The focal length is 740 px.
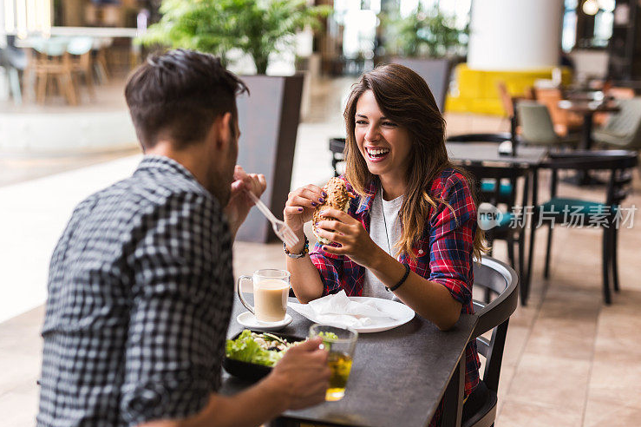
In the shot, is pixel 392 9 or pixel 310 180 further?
pixel 392 9

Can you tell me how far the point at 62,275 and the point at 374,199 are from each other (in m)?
1.06

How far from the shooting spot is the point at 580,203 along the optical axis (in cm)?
444

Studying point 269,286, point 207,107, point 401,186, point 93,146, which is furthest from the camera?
point 93,146

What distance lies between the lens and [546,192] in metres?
7.95

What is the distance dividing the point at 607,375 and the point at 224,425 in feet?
9.34

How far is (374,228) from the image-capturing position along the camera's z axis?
202 centimetres

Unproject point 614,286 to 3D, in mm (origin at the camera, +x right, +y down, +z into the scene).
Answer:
(1876, 468, 4735)

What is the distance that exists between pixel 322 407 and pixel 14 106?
9.70 meters

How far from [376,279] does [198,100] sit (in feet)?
3.21

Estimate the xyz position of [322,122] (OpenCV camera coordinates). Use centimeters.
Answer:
(3, -163, 1337)

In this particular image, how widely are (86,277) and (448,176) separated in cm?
111

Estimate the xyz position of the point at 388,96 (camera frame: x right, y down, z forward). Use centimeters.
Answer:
(18, -30, 193)

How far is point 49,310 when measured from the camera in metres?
1.14

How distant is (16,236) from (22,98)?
4950 mm

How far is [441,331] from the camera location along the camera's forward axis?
1626 mm

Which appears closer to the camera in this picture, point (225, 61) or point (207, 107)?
point (207, 107)

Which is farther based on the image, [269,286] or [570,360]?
[570,360]

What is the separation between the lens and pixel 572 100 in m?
8.59

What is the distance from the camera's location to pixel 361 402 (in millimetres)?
1254

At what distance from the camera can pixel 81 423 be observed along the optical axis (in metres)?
1.05

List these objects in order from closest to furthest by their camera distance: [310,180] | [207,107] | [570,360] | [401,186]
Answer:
[207,107], [401,186], [570,360], [310,180]

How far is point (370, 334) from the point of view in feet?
5.16
